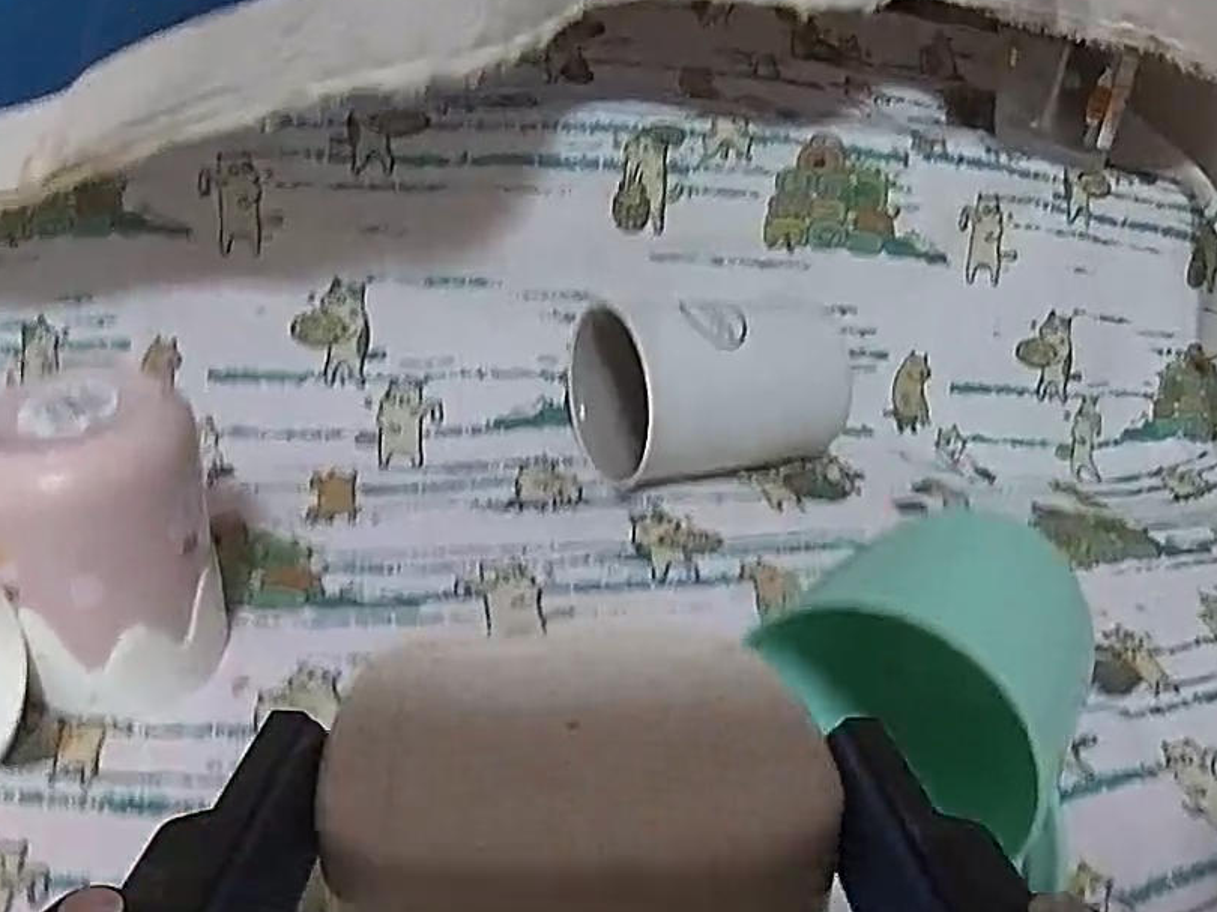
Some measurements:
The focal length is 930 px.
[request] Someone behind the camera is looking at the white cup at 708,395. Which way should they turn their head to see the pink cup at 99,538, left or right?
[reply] Left
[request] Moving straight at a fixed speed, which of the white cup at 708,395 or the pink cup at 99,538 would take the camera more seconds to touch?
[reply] The white cup
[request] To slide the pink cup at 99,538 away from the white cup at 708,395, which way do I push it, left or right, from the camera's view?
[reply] Left
